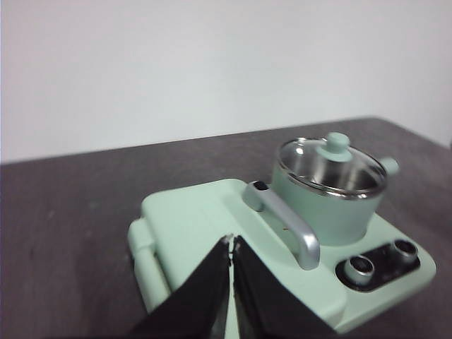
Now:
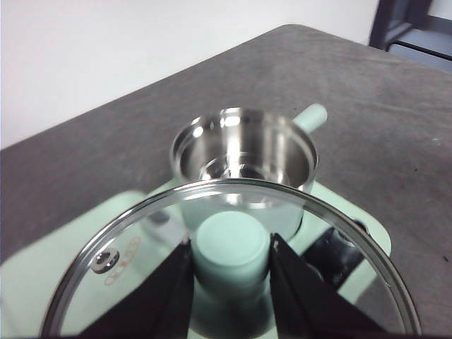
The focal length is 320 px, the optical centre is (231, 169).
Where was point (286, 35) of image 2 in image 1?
[370, 123]
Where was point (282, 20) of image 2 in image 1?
[369, 111]
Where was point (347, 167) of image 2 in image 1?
[407, 223]
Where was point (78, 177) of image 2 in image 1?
[190, 174]
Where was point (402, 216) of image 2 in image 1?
[451, 269]
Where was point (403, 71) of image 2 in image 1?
out of view
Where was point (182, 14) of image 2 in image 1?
[290, 87]
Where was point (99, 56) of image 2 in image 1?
[225, 100]
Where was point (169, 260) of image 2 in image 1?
on the gripper
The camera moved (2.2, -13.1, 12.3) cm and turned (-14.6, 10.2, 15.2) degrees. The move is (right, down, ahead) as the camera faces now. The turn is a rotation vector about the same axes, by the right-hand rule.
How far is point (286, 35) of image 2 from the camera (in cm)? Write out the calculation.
Same point in image 1: (370, 123)
Lens distortion: small
Without the rotation = (370, 123) rotated by (14.6, -10.2, -15.2) degrees = (288, 11)
Disparity in y = 11 − 35 = -24 px
Pixels from centre = 11 − 169 = -158 px
Depth = (focal length × move down − pixels from centre × move ahead) / disparity = (320 × (-13.1) − (-158) × 12.3) / (-24) = (-4192 − (-1943.4)) / (-24) = -2248.6 / (-24) = 93.7 cm
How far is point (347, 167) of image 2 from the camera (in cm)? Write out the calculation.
Same point in image 1: (407, 223)
Lens distortion: small
Without the rotation = (407, 223) rotated by (14.6, -10.2, -15.2) degrees = (337, 103)
Disparity in y = 103 − 167 = -64 px
Pixels from centre = 103 − 169 = -66 px
Depth = (focal length × move down − pixels from centre × move ahead) / disparity = (320 × (-13.1) − (-66) × 12.3) / (-64) = (-4192 − (-811.8)) / (-64) = -3380.2 / (-64) = 52.8 cm
